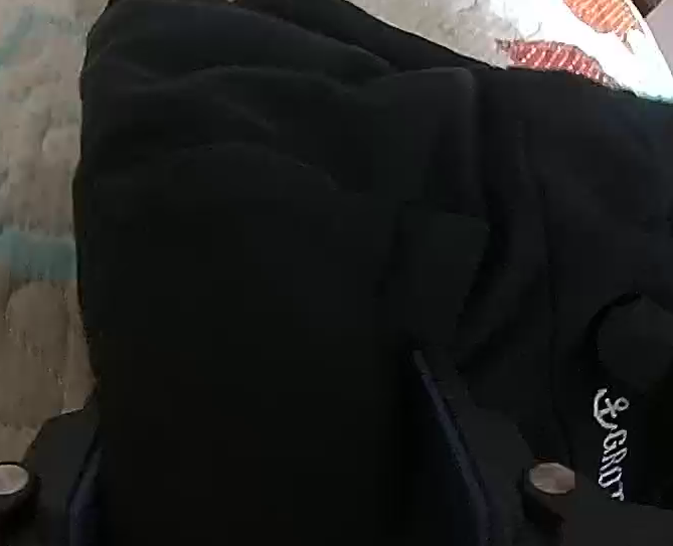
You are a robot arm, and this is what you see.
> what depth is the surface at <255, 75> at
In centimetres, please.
Around 11.9 cm.
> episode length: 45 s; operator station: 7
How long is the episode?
45 seconds
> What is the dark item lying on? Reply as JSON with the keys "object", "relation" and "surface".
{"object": "black cloth item", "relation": "on", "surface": "patterned bedding-like fabric"}
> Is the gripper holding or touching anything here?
The gripper's jaws are at or around the black fabric, but it is too dark to tell whether they are gripping it.
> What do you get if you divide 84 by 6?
Dividing 84 by 6 gives 14.
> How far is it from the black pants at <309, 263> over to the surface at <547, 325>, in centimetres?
Just about 5.7 cm.
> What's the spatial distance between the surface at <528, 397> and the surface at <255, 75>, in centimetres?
roughly 8.8 cm
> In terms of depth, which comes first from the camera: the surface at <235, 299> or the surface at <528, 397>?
The surface at <235, 299> is closest.
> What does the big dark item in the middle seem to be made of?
It seems to be made of soft black fabric.
